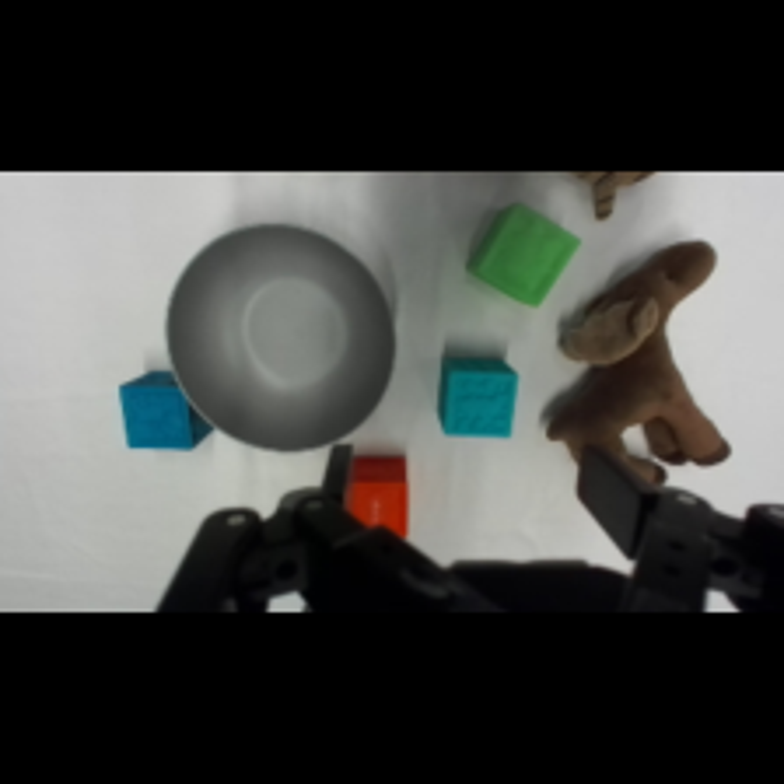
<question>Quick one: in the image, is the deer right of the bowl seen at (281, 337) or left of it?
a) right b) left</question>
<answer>a) right</answer>
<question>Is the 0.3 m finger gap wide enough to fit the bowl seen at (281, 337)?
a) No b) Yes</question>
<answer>b) Yes</answer>
